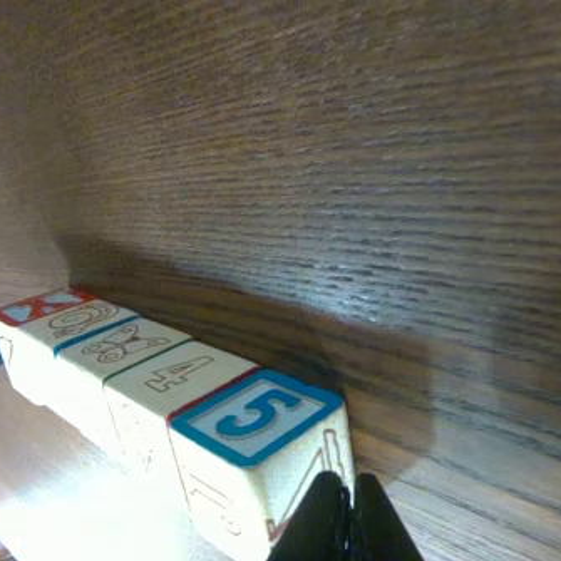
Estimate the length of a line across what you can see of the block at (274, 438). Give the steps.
Physical span ≈ 4.1 cm
Endpoints: (193, 515), (325, 390)
Apparent span = sqrt((325 - 193)^2 + (515 - 390)^2) = 182 px
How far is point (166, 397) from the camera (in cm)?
12.8
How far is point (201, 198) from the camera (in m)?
0.135
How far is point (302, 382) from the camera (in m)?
0.132
